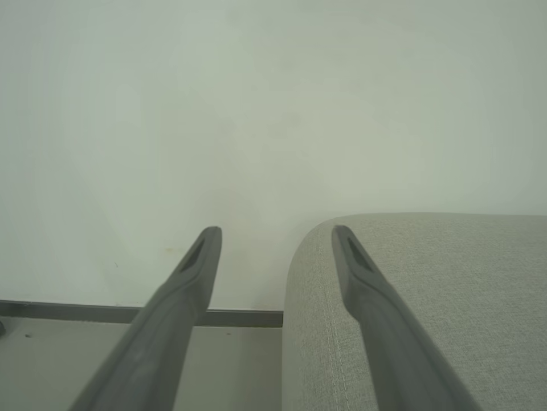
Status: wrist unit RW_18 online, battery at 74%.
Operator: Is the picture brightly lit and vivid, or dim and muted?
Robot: It is rather dim and muted, with a slight greenish-grey tint.
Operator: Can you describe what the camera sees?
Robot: Two dark grey gripper fingers reach up from the bottom of the view toward a plain, pale wall. A rounded, fabric-covered object in light grey or beige, possibly part of a sofa or chair, fills the lower right. A dark strip runs along the bottom of the wall, with a grey surface below it on the left.
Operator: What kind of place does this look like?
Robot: It looks like an indoor room, beside a plain wall with a dark strip along its base.
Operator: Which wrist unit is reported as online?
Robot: The wrist unit reported as online is RW_18.
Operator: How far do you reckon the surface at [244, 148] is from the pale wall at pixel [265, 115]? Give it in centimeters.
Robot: ~6.1 cm.
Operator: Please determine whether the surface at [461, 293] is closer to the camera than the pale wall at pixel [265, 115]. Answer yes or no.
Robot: Yes.
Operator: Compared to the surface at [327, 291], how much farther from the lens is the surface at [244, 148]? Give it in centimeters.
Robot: ~17.3 cm.
